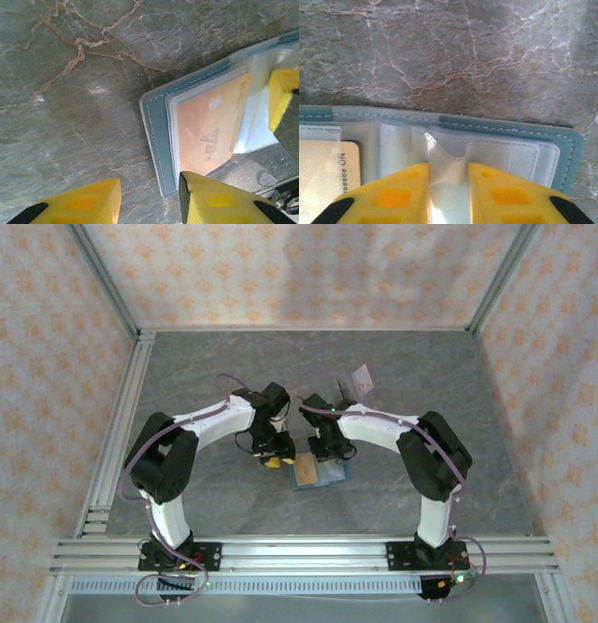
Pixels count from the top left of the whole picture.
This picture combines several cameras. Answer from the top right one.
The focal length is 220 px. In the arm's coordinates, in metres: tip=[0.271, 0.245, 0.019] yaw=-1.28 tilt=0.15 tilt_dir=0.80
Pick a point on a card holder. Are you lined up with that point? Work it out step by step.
Card holder: pixel (505, 126)
Where the gripper would land: (451, 172)
Error right in the picture ≈ 0.022 m
Error up in the picture ≈ 0.020 m
Picture right, in the arm's axes = (cos(yaw), sin(yaw)) = (cos(-1.28), sin(-1.28)) = (0.287, -0.958)
Picture up, in the arm's axes = (-sin(yaw), cos(yaw)) = (0.958, 0.287)
Move = error right × picture right + error up × picture up = 0.022 × (0.287, -0.958) + 0.020 × (0.958, 0.287) = (0.025, -0.015) m
Goal = tip + move = (0.271, 0.245) + (0.025, -0.015) = (0.296, 0.230) m
Distance to move = √(0.025² + (-0.015)²) = 0.029 m
Lined up (within 0.02 m)? 0.029 ≥ 0.02, so no
